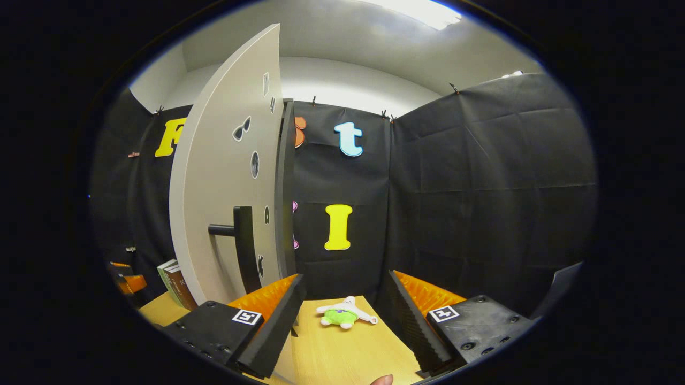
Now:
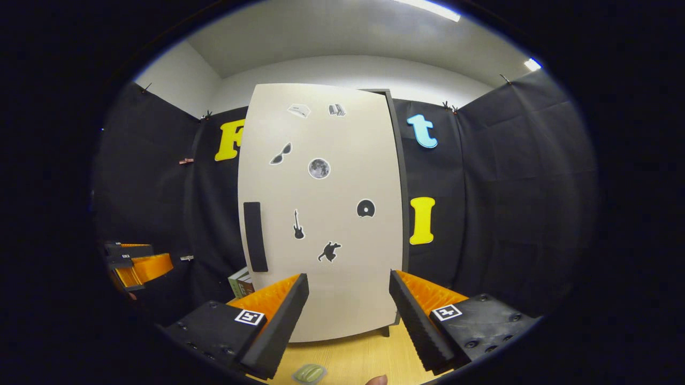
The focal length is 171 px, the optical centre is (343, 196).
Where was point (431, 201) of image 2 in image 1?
[348, 209]
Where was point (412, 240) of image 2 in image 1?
[327, 246]
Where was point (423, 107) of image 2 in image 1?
[358, 115]
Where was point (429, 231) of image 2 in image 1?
[346, 238]
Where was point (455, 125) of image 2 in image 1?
[388, 134]
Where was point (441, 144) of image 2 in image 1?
[368, 153]
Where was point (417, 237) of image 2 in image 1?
[332, 243]
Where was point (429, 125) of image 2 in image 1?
[358, 133]
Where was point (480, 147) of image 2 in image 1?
[408, 158]
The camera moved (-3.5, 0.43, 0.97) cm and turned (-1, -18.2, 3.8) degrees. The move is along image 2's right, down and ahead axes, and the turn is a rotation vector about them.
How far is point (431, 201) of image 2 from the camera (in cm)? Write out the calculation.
In image 1: (348, 209)
Lens distortion: too large to triangulate
Depth by eye ≈ 19.4 cm
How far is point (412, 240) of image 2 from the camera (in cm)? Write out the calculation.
In image 1: (327, 246)
Lens distortion: too large to triangulate
Depth by eye ≈ 19.3 cm
